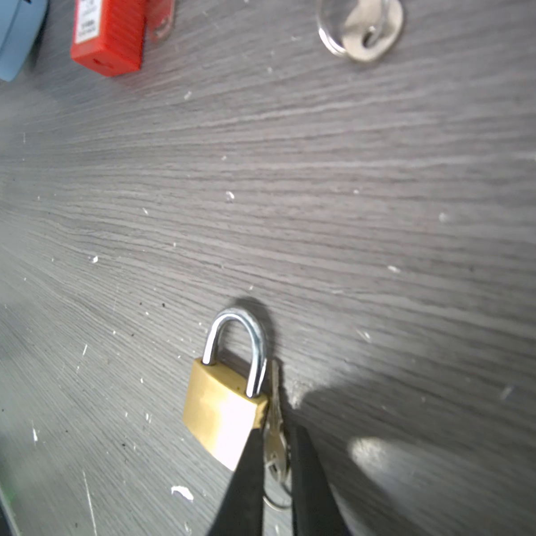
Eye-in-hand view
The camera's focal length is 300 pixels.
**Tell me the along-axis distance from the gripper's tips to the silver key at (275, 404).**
Something like 0.012 metres.

